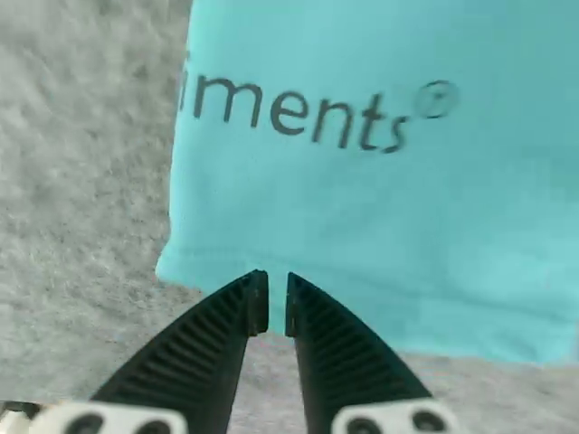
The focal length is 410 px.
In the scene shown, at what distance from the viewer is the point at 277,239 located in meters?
0.143

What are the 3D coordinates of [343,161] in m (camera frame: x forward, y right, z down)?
(0.133, 0.015, -0.018)

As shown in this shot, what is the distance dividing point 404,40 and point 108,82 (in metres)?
0.102

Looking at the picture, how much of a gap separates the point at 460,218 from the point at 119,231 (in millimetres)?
136

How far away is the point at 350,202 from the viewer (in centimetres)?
13.8

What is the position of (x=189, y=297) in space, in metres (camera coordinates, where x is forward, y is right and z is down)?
(0.191, -0.051, 0.037)

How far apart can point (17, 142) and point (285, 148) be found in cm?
10.9

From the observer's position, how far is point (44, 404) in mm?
245

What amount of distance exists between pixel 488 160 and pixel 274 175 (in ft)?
0.225

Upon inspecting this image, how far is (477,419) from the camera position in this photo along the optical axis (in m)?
0.216

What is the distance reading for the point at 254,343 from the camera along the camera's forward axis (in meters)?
0.202

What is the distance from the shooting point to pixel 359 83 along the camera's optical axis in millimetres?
123

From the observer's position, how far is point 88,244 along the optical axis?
0.181 m

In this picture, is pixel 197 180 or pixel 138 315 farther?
pixel 138 315

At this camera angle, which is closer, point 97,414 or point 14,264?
point 97,414

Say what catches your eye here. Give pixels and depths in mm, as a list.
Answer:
- teal shirt (362, 208): 138 mm

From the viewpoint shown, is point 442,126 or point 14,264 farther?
point 14,264

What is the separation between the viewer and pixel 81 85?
0.147 metres
